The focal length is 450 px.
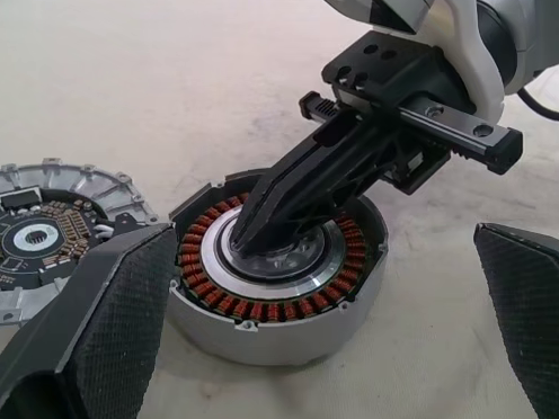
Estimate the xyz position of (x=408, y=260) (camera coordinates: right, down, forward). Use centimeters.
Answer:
(6.0, 2.4, 20.2)

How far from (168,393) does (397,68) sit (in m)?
0.141

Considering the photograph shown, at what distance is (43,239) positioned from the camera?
156 millimetres

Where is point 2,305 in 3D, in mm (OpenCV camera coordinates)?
(-85, 30, 134)

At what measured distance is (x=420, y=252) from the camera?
0.677ft

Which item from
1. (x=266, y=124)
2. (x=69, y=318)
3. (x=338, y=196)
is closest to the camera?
(x=69, y=318)

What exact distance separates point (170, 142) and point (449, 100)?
0.184 metres

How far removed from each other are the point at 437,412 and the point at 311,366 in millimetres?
45

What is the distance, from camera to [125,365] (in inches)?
2.87

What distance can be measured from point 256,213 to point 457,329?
92 millimetres

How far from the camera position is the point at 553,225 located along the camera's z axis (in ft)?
0.731

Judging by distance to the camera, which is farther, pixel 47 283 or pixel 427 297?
pixel 427 297

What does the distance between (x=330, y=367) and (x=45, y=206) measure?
124 millimetres

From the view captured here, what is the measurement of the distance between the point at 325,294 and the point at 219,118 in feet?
0.607

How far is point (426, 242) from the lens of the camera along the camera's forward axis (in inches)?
8.36

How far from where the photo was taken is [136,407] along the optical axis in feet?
0.252

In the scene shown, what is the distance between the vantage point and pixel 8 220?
159 millimetres

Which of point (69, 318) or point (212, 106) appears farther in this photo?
point (212, 106)

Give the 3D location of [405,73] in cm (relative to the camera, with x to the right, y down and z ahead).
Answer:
(4.5, -4.9, 15.4)

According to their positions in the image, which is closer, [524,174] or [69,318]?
[69,318]

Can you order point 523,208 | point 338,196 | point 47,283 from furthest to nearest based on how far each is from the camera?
point 523,208 > point 338,196 > point 47,283

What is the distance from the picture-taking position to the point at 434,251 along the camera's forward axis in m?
0.208

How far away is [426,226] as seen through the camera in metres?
0.222
